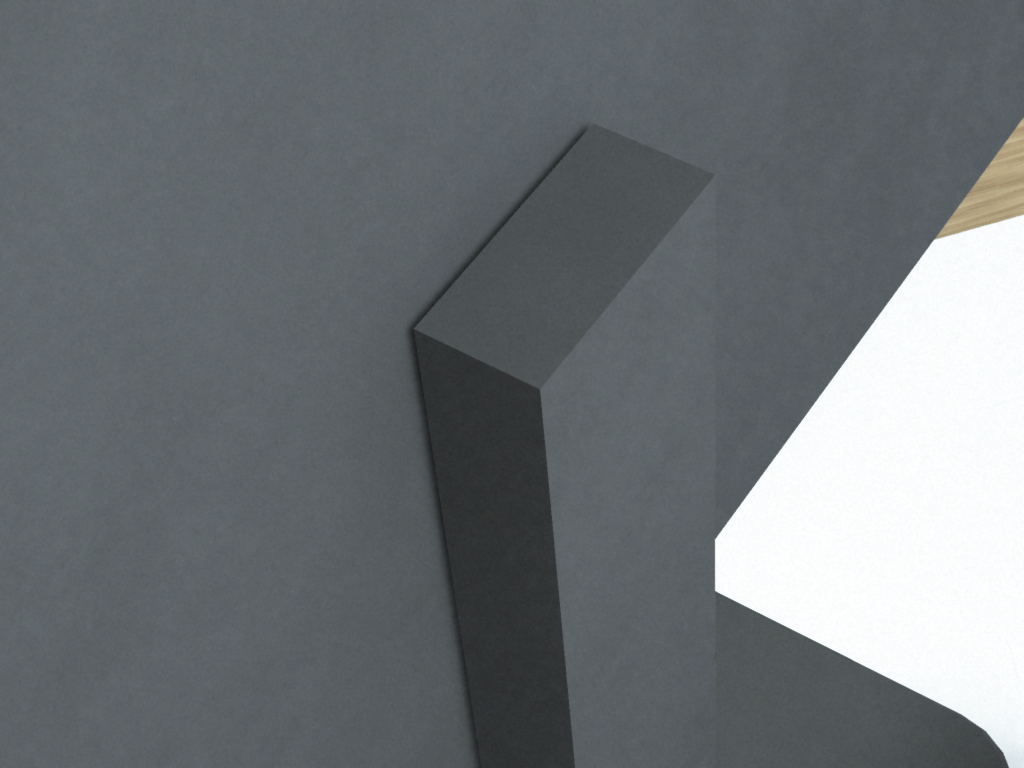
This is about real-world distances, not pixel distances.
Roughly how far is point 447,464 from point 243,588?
0.052 m

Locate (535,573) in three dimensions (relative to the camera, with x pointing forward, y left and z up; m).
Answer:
(0.426, -0.004, -0.034)

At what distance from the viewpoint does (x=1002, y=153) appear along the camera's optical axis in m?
1.758

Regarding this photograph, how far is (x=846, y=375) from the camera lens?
0.735 m

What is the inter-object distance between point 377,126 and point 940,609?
1.209 feet

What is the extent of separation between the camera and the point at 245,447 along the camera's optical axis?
1.186 feet

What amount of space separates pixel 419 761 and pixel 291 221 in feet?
0.539

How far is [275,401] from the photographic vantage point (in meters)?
0.364

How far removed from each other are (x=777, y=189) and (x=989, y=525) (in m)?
0.215

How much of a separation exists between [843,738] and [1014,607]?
0.072 metres

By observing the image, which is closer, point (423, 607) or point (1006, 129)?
point (423, 607)

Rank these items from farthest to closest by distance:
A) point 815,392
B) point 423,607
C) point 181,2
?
1. point 815,392
2. point 423,607
3. point 181,2

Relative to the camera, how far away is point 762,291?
0.536 metres

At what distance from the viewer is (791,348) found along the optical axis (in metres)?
0.571

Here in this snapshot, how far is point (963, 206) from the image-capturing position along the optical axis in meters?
1.727

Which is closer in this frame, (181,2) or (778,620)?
(181,2)

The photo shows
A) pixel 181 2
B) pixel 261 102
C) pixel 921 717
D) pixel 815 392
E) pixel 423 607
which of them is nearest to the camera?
pixel 181 2

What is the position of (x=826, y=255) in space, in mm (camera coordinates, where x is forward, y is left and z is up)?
(565, -75, 31)

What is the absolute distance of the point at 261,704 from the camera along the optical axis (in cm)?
40.3

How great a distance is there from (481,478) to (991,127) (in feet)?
0.916

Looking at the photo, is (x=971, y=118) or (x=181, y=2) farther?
(x=971, y=118)

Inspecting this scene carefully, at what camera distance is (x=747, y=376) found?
55.2 centimetres

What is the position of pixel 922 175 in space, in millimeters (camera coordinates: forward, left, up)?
(605, -105, 53)
